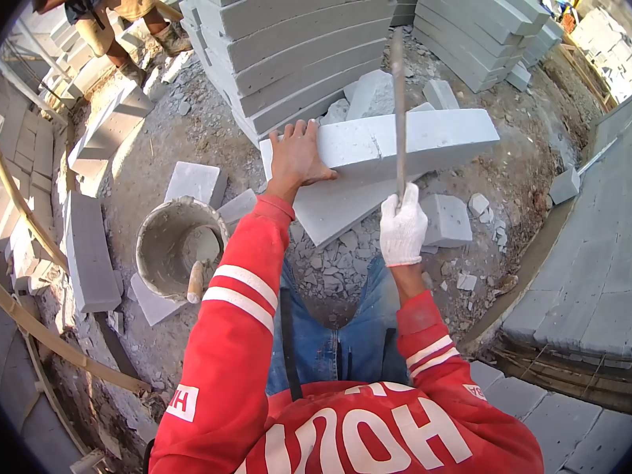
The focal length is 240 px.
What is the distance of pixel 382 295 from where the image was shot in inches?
22.76

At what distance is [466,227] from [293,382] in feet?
2.469

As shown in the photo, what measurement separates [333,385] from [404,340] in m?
0.191

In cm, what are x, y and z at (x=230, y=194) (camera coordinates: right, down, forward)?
(-32.5, -15.9, 87.1)

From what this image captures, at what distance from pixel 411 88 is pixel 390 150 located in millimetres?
810

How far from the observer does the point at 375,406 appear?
0.268 meters

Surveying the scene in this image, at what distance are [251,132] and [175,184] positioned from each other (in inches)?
13.38

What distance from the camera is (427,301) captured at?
1.240ft

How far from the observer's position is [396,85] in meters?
0.318

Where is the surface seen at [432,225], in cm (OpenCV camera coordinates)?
(37.9, -3.6, 72.5)

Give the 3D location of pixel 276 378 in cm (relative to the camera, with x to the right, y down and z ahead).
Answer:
(-8.9, 31.0, 46.3)

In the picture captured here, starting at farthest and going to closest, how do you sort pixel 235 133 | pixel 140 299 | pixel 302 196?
pixel 235 133
pixel 140 299
pixel 302 196

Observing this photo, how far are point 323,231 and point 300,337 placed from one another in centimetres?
28.6

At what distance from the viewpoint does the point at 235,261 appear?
0.966ft

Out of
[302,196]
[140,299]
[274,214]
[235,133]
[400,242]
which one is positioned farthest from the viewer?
[235,133]

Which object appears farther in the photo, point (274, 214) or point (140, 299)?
point (140, 299)

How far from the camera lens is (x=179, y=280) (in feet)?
2.116

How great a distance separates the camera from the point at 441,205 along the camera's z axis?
2.395 ft

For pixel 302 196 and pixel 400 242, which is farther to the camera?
pixel 302 196

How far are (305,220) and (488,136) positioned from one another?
21.38 inches

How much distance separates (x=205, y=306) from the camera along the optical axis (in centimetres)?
25.4

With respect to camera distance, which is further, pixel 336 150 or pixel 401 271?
pixel 336 150

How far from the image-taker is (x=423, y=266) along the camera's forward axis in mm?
852
